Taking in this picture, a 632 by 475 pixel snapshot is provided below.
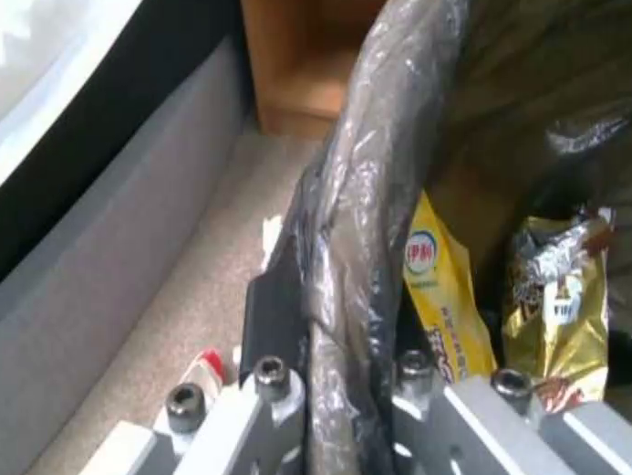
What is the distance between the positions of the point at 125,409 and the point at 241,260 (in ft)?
0.88

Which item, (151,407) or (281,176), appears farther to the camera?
(281,176)

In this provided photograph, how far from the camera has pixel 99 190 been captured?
644 millimetres

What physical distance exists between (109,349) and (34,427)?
134 millimetres

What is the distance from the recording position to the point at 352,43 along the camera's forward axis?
42.06 inches

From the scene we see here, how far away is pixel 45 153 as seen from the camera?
1.821ft

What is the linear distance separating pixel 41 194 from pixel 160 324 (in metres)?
0.25

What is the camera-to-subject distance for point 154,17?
0.68 meters

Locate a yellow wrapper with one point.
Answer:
[444,300]

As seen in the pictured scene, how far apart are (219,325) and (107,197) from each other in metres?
0.23

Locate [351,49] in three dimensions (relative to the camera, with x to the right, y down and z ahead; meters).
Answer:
(0.079, -0.323, 1.052)

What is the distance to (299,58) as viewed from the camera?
105.6 centimetres

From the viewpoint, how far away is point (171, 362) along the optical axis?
2.262ft

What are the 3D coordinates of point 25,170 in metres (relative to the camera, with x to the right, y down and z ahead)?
(-0.363, -0.063, 0.533)

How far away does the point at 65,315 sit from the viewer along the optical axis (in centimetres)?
61.6

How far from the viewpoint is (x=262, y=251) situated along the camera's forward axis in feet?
2.64

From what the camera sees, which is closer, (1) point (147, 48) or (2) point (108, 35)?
(2) point (108, 35)

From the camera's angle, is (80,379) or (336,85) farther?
(336,85)
